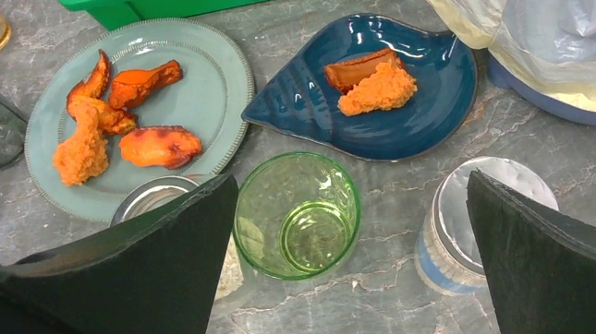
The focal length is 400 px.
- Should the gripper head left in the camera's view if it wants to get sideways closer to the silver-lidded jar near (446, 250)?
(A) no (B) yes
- A
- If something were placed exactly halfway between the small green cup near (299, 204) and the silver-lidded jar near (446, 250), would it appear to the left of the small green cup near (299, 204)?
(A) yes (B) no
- B
